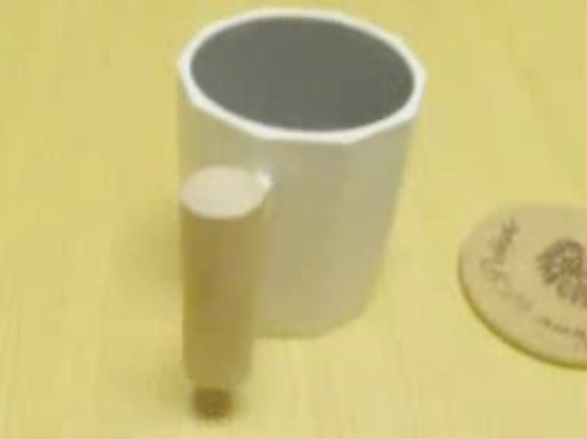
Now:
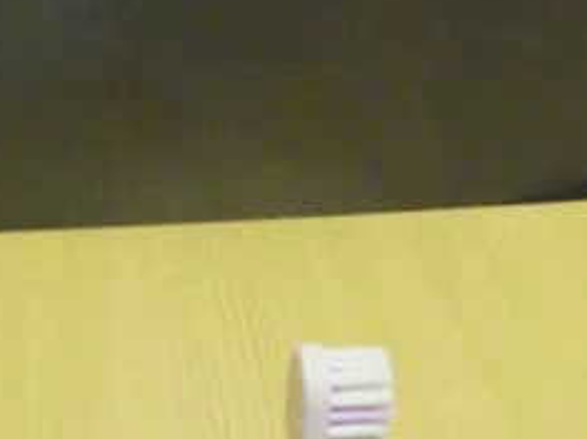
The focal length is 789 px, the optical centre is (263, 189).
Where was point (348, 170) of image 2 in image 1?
out of view
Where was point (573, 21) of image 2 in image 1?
out of view
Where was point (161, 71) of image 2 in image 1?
out of view
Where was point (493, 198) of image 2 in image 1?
out of view
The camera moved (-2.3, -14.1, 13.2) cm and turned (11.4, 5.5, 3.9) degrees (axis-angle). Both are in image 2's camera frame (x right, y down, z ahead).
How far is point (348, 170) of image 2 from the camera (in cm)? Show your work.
Match in image 1: out of view, so can't triangulate
Depth by eye ≈ 48.9 cm
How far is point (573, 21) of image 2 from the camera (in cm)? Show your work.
Match in image 1: out of view, so can't triangulate
Depth by eye ≈ 46.7 cm
